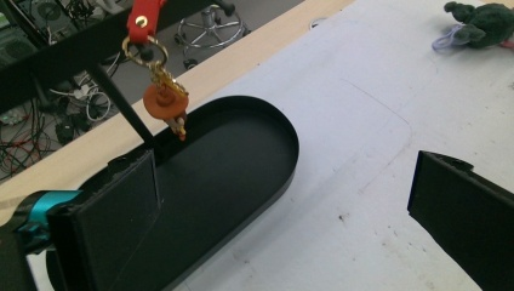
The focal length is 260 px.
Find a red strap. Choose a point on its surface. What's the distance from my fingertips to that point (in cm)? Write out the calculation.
Where the fingertips would meet: at (279, 162), depth ≈ 11.4 cm
Red strap: at (143, 17), depth ≈ 17.2 cm
Ahead = object depth - fingertip depth = 17.2 - 11.4 = 5.8 cm
Right of the fingertips ≈ -8.4 cm
Down from the fingertips ≈ -9.1 cm
Distance = sqrt(ahead^2 + right^2 + down^2) = sqrt(5.8^2 + (-8.4)^2 + (-9.1)^2) = 13.7 cm
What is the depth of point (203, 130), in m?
0.357
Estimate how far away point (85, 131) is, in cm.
114.1
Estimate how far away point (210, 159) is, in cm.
33.8
